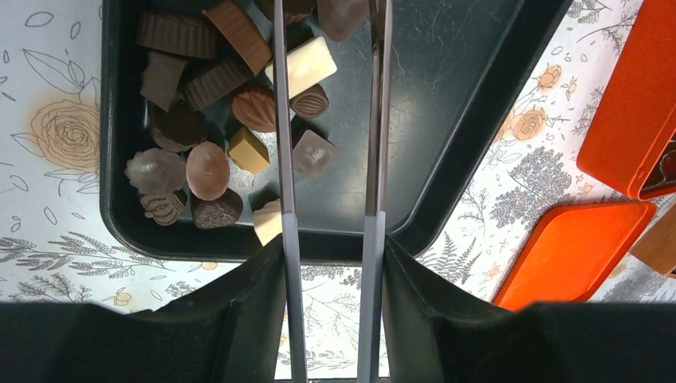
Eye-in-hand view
<question>Along the gripper's pointing direction, how far is the fingertip plane from the chocolate at (x=174, y=33)?</question>
<answer>0.075 m</answer>
<question>How far does the arm still need to advance before the fingertips are even with the orange box at (x=632, y=131)?</question>
<answer>0.138 m</answer>
<question>is the gripper right of the orange lid at (x=585, y=234)</question>
<answer>No</answer>
<question>How much do the fingers need to go left or right to get in line with the orange box at (x=632, y=131)?</question>
<answer>0.243 m right</answer>
<question>What forward distance along the gripper's axis separates the fingertips from the black tray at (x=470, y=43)?</question>
<answer>0.144 m</answer>
<question>Looking down the gripper's axis, how far ahead of the tips is the orange lid at (x=585, y=234)?</question>
<answer>0.143 m</answer>
